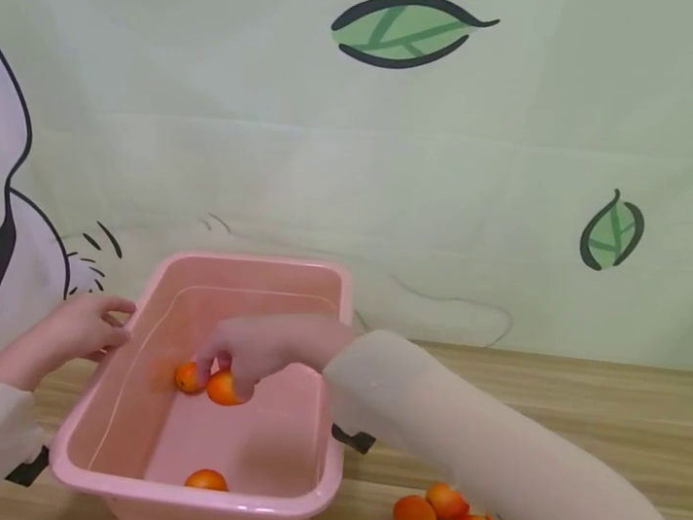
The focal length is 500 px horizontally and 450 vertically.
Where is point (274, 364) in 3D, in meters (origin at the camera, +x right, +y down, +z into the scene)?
(-0.053, 0.086, 0.366)

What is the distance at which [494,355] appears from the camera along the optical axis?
725 millimetres

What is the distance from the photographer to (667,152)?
516mm

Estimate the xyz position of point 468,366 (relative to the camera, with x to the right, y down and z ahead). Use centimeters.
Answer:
(16.2, 16.0, 71.0)

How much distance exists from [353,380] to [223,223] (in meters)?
0.36

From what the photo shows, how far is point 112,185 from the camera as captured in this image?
591mm

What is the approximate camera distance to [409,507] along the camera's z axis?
50.6cm

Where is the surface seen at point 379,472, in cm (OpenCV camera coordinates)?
(3.5, 26.2, 56.8)

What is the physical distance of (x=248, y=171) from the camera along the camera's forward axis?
1.853ft

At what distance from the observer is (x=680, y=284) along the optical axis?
0.63 meters

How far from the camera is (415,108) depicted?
1.666 feet

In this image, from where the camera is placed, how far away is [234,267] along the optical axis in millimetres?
598

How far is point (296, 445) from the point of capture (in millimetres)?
588
